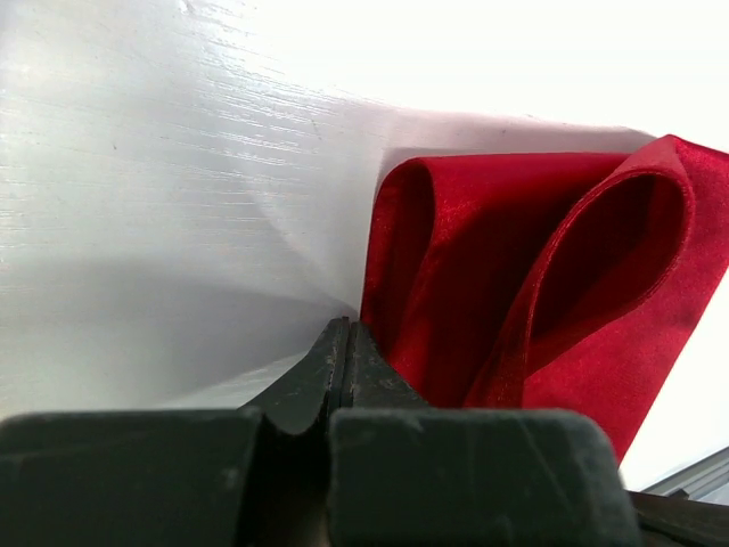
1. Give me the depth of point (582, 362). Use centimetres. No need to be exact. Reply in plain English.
The camera sees point (582, 362) at a depth of 21 cm.
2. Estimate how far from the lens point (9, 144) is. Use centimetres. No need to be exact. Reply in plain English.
The depth of point (9, 144) is 9 cm.
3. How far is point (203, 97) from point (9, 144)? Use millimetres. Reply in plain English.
A straight line from point (203, 97) to point (9, 144) would be 38 mm long.
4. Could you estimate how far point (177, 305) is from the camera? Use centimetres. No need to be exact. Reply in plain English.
The range from the camera to point (177, 305) is 12 cm.
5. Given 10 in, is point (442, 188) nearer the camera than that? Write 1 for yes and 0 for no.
1
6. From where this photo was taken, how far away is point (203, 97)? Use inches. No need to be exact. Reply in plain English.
From where the picture was taken, point (203, 97) is about 4 in away.
